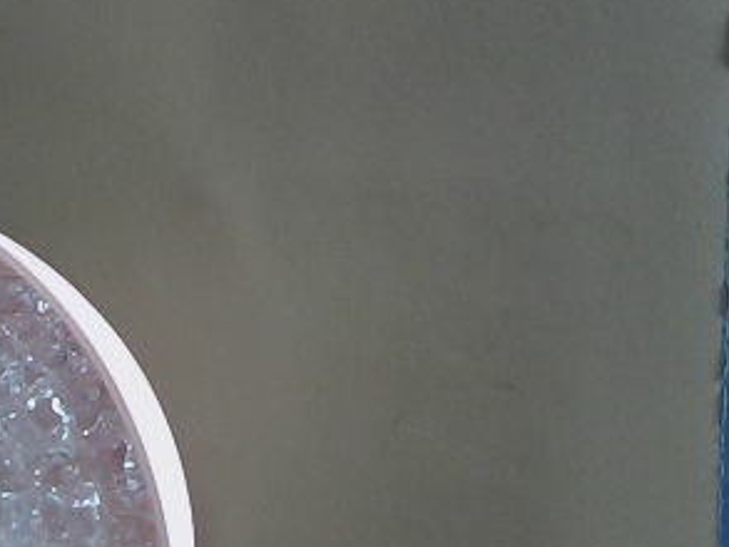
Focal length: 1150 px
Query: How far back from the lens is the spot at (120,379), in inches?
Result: about 10.4 inches
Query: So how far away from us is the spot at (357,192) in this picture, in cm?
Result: about 34.6 centimeters
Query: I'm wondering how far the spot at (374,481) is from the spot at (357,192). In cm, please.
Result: about 8.5 centimeters
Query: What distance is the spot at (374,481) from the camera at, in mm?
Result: about 347 millimeters
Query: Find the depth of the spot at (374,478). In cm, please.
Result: about 34.7 centimeters
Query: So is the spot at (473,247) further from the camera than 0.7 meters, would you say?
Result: no
